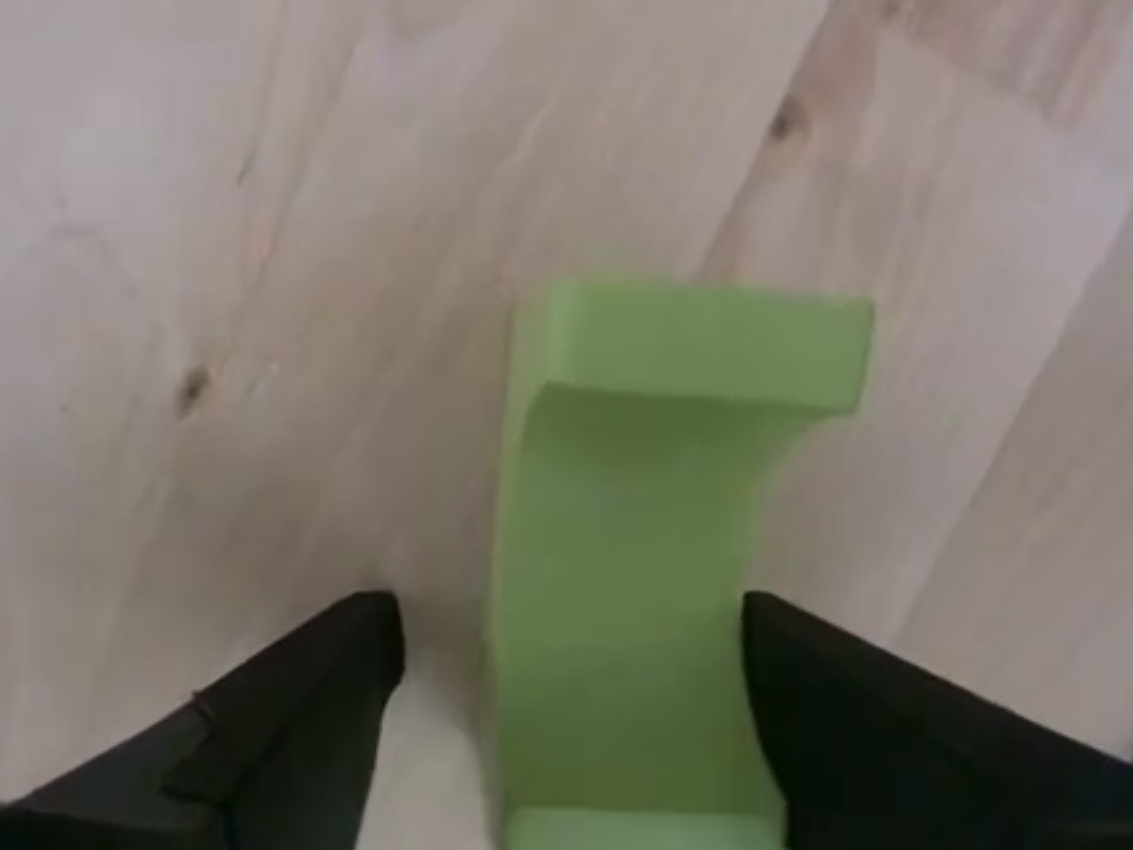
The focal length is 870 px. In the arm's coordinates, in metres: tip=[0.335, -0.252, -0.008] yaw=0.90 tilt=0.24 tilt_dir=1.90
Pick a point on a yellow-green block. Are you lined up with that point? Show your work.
Yellow-green block: at (656, 578)
Going straight down, the gripper lands at: (548, 640)
Offset right in the picture ≈ 0.008 m
Offset up in the picture ≈ 0.013 m
Picture right, in the arm's axes = (cos(yaw), sin(yaw)) = (cos(0.90), sin(0.90)) = (0.622, 0.783)
Picture up, in the arm's axes = (-sin(yaw), cos(yaw)) = (-0.783, 0.622)
Move = offset right × picture right + offset up × picture up = 0.008 × (0.622, 0.783) + 0.013 × (-0.783, 0.622) = (-0.005, 0.014) m
New position = tip + move = (0.335, -0.252) + (-0.005, 0.014) = (0.330, -0.238) m
Distance to move = √((-0.005)² + 0.014²) = 0.015 m
Lined up (within 0.02 m)? 0.015 < 0.02, so yes
